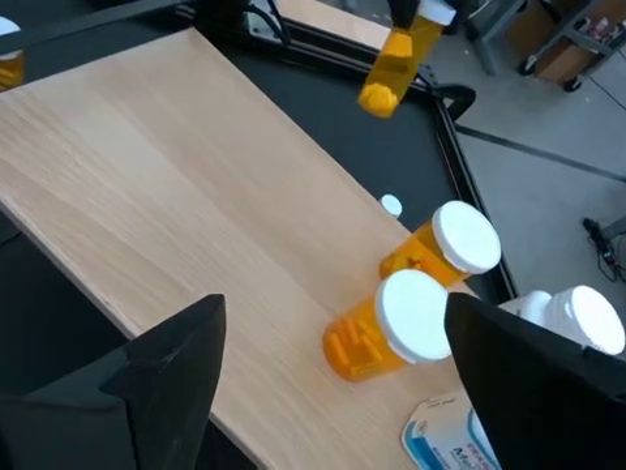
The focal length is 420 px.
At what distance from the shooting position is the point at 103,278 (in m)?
0.205

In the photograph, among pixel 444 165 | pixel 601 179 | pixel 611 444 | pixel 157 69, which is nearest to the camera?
pixel 611 444

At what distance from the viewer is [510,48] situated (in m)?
3.442

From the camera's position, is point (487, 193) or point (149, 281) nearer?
point (149, 281)

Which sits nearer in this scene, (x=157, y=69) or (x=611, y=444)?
(x=611, y=444)

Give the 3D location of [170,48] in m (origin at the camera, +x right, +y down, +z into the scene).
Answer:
(-0.105, -0.136, 0.305)

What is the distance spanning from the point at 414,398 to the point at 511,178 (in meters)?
2.469

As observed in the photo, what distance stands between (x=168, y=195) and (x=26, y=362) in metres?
0.175

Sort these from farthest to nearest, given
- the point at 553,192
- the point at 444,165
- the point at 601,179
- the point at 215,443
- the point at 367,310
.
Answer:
the point at 601,179, the point at 553,192, the point at 444,165, the point at 215,443, the point at 367,310

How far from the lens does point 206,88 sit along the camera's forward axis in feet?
0.995

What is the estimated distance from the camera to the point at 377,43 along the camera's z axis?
744mm

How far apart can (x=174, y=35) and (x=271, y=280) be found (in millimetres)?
205

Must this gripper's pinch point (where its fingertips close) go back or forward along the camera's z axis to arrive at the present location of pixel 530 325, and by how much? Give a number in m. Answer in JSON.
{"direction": "back", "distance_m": 0.023}

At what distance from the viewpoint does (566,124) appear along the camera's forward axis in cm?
317.5

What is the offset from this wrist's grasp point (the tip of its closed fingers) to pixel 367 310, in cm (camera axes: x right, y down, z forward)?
(2.1, 1.8, 10.0)

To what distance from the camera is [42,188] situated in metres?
0.212

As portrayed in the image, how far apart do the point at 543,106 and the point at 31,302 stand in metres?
3.560

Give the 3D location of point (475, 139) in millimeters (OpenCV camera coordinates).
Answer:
(932, -552, 2481)

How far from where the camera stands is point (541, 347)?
0.247 ft

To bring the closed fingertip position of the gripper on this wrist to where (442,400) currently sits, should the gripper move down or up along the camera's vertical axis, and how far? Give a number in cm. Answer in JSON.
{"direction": "down", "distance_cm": 7.1}

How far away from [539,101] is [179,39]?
11.371 feet

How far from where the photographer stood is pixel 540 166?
2678mm

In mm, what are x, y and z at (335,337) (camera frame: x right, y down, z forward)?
(12, 57, 236)

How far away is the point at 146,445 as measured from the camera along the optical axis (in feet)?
0.206

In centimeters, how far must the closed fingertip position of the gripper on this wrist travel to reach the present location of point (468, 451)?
13.9

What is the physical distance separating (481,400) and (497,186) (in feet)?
8.063

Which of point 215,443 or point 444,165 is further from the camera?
point 444,165
